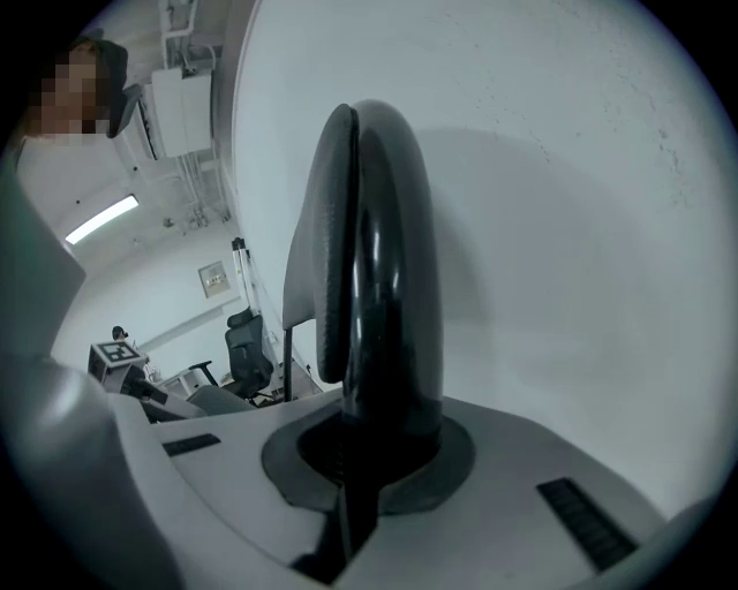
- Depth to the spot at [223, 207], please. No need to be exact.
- 241 cm
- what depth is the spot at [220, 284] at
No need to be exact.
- 258 cm
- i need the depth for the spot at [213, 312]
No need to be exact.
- 251 cm
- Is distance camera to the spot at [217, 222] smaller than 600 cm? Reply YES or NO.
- YES
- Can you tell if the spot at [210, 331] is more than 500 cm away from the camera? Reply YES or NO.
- NO
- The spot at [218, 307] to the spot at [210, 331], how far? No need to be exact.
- 47 cm
